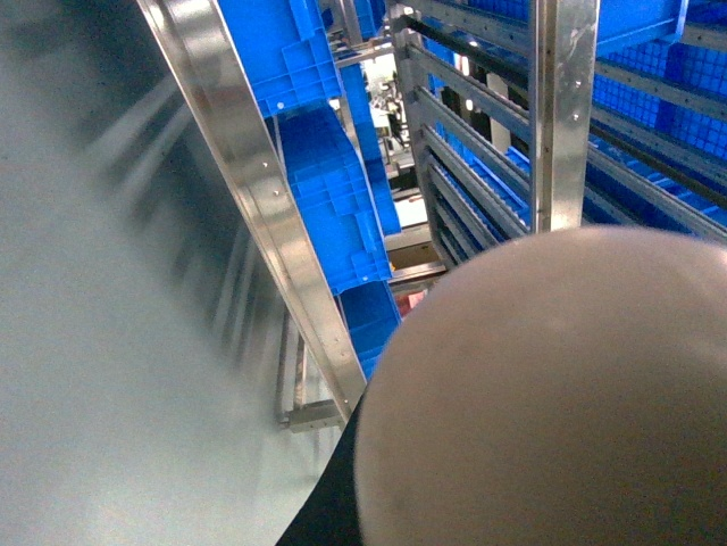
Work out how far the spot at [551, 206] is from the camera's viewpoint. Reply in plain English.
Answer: The spot at [551, 206] is at a depth of 923 mm.
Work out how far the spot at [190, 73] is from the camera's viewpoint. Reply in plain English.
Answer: The spot at [190, 73] is at a depth of 698 mm.
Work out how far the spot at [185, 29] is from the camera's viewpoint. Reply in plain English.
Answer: The spot at [185, 29] is at a depth of 661 mm.
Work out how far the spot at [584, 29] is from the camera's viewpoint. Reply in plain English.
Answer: The spot at [584, 29] is at a depth of 721 mm.
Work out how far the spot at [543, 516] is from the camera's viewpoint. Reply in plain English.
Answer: The spot at [543, 516] is at a depth of 62 mm.
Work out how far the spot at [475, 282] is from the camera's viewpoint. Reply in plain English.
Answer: The spot at [475, 282] is at a depth of 84 mm.
